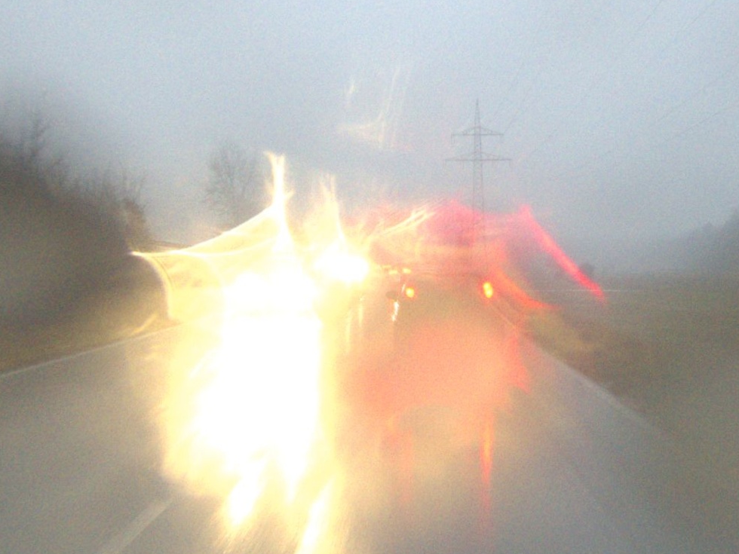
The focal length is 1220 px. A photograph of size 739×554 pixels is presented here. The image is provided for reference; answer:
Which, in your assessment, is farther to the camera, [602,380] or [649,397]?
[602,380]

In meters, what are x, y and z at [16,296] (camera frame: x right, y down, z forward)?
(-8.71, 0.46, 30.86)

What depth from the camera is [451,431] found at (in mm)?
17019

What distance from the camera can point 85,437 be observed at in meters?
10.8

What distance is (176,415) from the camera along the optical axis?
40.0 ft

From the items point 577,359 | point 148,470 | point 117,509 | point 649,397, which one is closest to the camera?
point 117,509

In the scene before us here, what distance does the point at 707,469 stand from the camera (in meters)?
9.06

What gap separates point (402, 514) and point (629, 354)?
11011 mm

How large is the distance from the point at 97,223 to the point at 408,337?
78.0 feet

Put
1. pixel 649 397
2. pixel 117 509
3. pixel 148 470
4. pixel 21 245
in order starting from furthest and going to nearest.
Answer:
pixel 21 245 → pixel 649 397 → pixel 148 470 → pixel 117 509

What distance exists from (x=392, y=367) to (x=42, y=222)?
18625 millimetres

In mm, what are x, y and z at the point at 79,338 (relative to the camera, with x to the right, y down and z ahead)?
(-5523, 1115, 23772)

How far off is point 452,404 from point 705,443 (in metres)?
6.93

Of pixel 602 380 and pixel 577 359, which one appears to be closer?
pixel 602 380

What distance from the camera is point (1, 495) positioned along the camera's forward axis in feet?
27.0

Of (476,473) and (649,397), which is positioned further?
(476,473)

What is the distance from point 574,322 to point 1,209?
13542 millimetres

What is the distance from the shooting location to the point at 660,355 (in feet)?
56.7

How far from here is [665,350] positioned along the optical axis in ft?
56.3

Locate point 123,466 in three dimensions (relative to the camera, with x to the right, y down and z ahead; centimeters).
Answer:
(-184, 135, 932)

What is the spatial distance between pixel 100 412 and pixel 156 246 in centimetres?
3298

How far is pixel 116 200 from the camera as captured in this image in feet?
149

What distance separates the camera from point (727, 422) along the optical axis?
38.0 feet
